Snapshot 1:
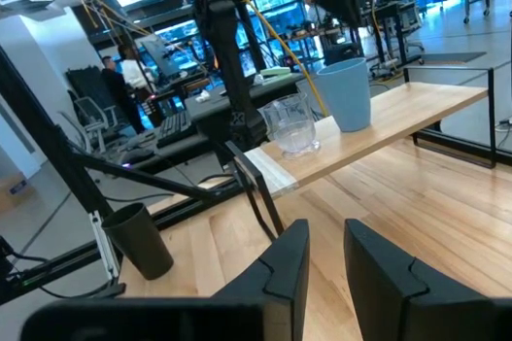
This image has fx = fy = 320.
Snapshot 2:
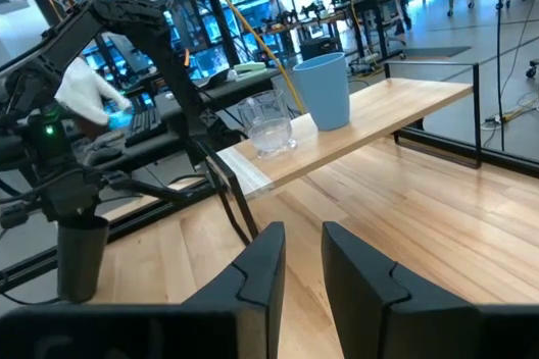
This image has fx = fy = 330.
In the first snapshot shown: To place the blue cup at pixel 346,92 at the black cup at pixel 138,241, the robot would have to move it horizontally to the left in the image.
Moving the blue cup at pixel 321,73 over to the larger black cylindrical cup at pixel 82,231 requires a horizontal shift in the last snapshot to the left.
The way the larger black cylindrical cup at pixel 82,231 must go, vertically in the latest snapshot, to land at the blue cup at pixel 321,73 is up.
